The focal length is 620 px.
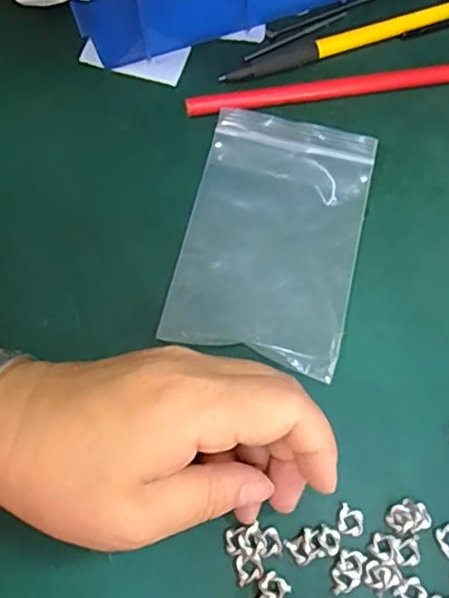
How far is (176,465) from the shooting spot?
20.8 centimetres

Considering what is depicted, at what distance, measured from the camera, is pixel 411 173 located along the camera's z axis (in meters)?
0.299

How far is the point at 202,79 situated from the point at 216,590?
0.237 metres

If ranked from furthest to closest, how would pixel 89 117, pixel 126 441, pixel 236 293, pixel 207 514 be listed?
1. pixel 89 117
2. pixel 236 293
3. pixel 207 514
4. pixel 126 441

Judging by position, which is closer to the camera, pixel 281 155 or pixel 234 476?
pixel 234 476

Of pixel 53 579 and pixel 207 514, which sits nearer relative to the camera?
pixel 207 514

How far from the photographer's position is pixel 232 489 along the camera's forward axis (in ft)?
0.749

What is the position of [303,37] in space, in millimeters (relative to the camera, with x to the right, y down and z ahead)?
(42, -139, 317)

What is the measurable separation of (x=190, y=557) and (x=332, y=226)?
15.7cm

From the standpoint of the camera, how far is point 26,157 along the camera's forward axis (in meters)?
0.308

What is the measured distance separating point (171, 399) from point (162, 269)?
95 mm

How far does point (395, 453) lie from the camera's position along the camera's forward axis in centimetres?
26.4

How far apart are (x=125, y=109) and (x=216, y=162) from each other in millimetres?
56

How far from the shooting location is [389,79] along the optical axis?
310mm

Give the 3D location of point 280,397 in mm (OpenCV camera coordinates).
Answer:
(19, 33, 208)

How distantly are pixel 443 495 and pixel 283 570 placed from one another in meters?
0.073

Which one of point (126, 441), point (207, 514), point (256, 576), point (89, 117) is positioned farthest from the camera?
point (89, 117)

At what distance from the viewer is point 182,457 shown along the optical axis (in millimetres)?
205

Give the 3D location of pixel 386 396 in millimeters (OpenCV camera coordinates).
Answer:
(70, 42, 270)

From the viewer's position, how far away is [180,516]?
21.4 cm

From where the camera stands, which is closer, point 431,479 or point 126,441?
point 126,441

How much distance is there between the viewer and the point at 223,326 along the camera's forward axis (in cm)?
27.1

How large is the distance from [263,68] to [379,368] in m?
0.161
